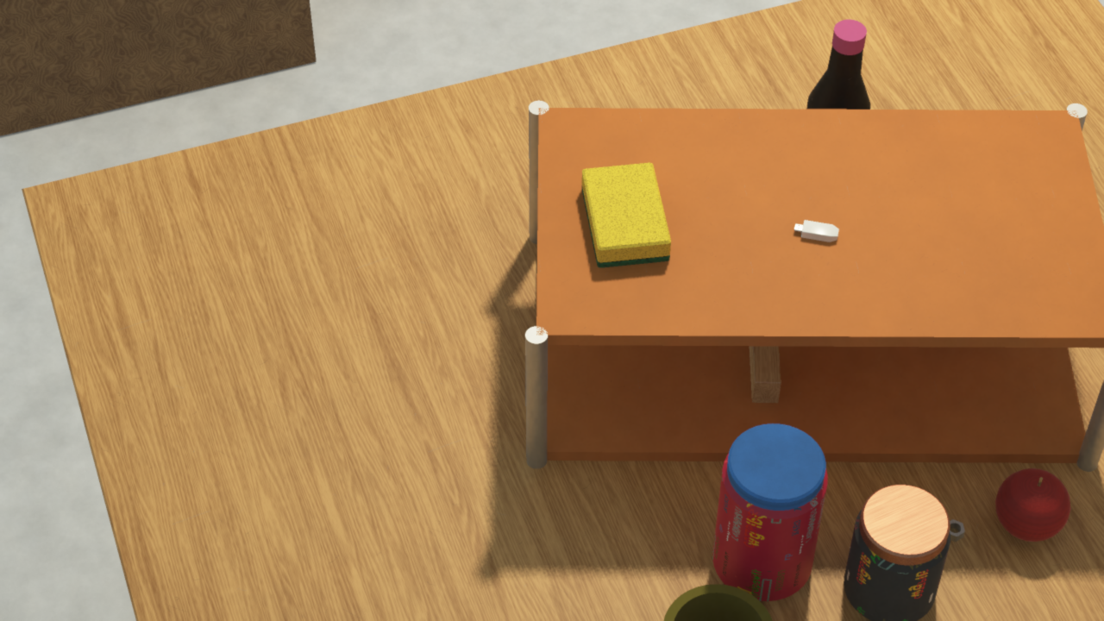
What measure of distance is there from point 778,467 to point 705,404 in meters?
0.221

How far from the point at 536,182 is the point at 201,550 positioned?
1.551 ft

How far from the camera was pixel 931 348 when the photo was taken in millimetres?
1932

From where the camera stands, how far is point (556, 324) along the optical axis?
1734mm

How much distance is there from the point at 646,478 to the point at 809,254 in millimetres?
251

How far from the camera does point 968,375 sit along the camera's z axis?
1911 millimetres

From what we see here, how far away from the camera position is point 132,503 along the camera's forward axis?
1830 millimetres

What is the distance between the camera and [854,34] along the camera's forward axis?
1.892 metres

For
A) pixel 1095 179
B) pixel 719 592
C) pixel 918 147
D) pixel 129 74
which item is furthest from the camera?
pixel 129 74

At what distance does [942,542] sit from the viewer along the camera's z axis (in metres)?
1.679

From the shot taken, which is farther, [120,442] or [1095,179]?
[1095,179]

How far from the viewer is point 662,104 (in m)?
2.162

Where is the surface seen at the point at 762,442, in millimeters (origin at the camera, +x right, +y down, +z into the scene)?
(172, 108, 1691)

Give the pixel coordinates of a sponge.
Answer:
(625, 215)

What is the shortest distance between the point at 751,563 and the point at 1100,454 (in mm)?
354

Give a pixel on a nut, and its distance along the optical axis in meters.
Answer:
[957, 527], 1.812 meters

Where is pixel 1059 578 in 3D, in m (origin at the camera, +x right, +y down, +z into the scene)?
(0.439, 0.232, 1.783)

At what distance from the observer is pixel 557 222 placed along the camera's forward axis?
181.0 cm

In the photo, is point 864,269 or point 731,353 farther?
point 731,353
